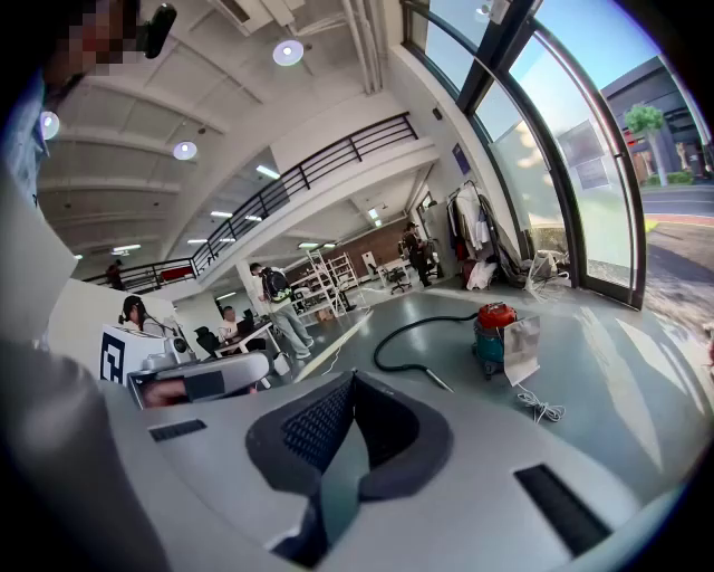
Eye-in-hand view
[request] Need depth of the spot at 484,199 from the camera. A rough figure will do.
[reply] Roughly 171 centimeters
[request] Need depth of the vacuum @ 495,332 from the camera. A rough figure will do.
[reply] Roughly 83 centimeters
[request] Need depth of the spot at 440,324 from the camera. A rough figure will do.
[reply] Roughly 180 centimeters
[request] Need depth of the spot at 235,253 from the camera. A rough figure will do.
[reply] Roughly 373 centimeters
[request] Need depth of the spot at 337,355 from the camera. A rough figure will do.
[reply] Roughly 206 centimeters
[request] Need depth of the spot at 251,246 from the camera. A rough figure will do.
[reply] Roughly 363 centimeters
